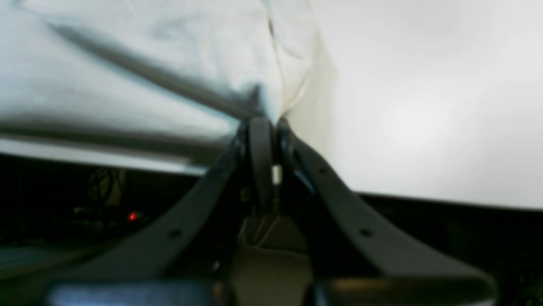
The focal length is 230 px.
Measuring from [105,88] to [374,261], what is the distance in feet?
0.506

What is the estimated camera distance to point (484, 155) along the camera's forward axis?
0.144m

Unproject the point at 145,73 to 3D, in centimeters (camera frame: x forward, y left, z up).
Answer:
(13.3, 7.3, 4.5)

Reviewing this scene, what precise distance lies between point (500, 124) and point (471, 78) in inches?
1.37

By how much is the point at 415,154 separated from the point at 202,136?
128 mm

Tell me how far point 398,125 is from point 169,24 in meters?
0.150

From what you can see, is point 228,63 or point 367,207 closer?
point 367,207

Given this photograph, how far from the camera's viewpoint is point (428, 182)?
0.141 metres

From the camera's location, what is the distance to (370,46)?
15.5 centimetres

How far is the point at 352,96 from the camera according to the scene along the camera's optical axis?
0.488 ft

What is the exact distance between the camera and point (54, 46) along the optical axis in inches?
5.22

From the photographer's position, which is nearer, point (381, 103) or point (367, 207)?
point (367, 207)

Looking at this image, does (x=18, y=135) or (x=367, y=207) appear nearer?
(x=367, y=207)

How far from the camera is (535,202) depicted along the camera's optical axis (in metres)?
0.140

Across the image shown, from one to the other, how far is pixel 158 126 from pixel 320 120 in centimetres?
9.5

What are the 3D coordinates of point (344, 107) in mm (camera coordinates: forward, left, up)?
(147, -46, 29)

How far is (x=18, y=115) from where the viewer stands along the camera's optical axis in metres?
0.128

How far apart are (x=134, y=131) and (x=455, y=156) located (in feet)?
0.632

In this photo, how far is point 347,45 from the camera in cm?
15.5

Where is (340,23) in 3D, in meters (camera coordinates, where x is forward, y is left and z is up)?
(0.157, -0.046, 0.088)

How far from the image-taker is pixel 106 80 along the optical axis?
0.132 m
